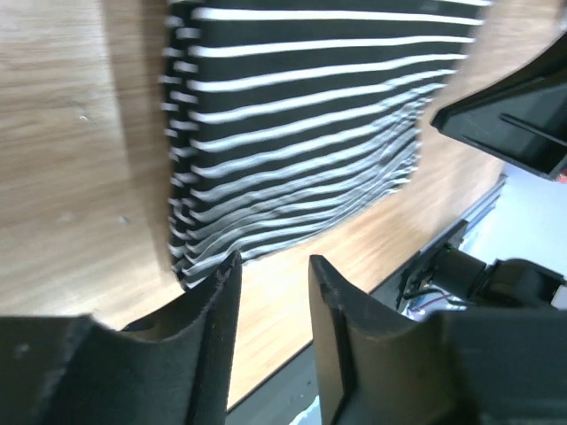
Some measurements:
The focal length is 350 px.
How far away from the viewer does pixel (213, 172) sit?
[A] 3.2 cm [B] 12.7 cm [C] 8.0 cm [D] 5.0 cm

B

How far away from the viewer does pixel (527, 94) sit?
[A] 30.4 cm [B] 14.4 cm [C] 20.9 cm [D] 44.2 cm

C

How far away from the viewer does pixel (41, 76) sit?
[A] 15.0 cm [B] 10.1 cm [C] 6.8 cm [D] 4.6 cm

B

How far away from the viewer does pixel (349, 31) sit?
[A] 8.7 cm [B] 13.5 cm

B

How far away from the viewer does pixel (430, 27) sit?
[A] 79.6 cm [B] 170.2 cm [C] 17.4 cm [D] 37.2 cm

C

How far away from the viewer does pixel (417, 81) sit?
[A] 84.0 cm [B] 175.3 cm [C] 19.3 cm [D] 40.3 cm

C

